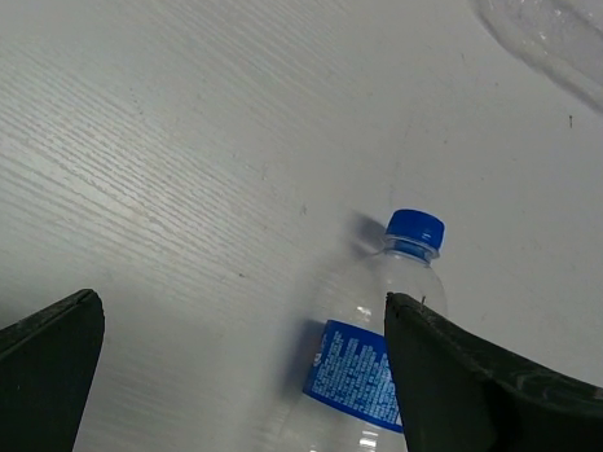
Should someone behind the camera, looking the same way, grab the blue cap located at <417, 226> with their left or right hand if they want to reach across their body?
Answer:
Left
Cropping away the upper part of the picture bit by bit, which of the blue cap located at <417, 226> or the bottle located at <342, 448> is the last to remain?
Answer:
The bottle
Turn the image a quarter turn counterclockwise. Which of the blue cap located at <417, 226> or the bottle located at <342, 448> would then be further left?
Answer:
The blue cap
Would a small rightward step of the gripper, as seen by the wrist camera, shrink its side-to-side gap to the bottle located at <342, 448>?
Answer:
Yes
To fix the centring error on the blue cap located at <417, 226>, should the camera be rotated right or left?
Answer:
Right
